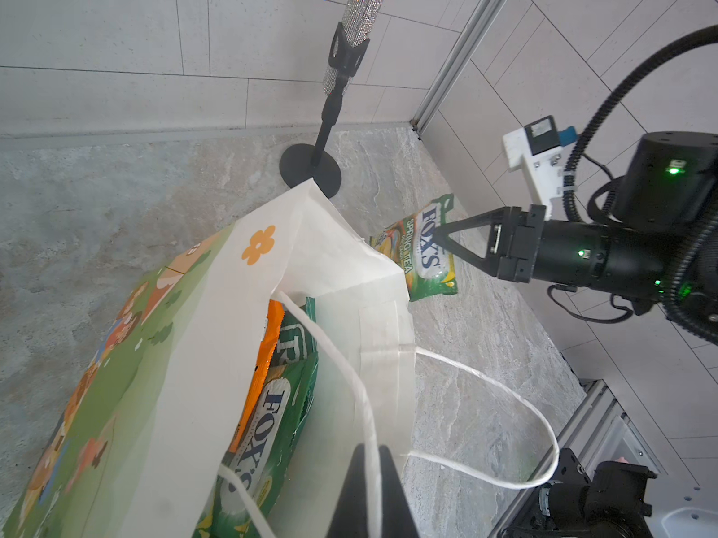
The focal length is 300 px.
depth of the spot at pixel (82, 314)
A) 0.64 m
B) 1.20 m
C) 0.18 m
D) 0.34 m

D)

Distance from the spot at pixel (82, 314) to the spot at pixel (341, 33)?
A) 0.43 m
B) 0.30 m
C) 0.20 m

A)

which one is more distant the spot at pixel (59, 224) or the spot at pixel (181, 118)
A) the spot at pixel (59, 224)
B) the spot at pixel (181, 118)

B)

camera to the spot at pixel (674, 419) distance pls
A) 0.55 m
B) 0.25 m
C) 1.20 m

A)

